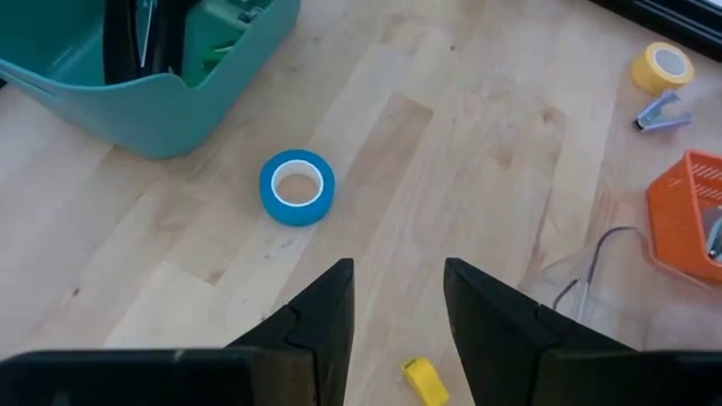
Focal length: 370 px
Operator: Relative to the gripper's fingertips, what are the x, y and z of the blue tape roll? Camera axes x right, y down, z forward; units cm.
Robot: [-6.7, -5.7, 20.0]
